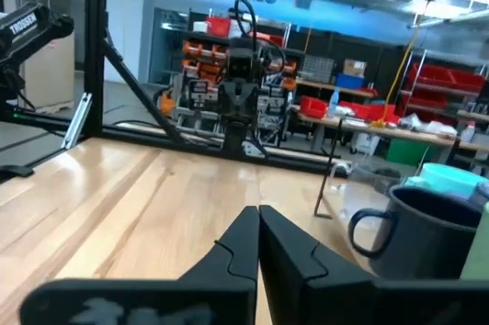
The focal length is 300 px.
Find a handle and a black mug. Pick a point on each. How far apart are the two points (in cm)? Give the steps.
Handle: pixel (366, 212), depth ≈ 31.1 cm
Black mug: pixel (429, 226), depth ≈ 27.2 cm
Gap in the image plane ≈ 4.1 cm
Depth gap = 31.1 − 27.2 = 3.9 cm
Total distance = √(gap in the image plane² + depth gap²) = √(4.1² + 3.9²) = 5.7 cm
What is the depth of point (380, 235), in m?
0.330
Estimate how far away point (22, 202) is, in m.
0.422
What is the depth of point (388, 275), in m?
0.312
